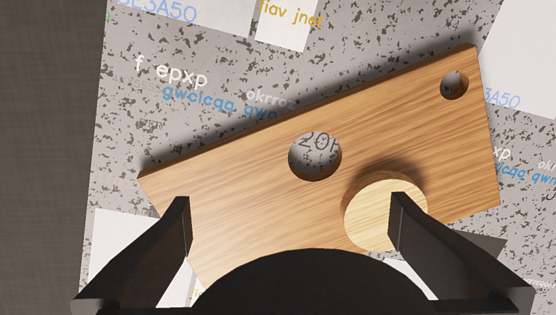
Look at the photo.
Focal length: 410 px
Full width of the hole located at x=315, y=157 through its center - 3.1 cm
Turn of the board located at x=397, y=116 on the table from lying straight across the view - 21°
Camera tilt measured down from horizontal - 65°
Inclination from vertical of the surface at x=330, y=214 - 90°
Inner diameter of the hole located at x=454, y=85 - 1.6 cm
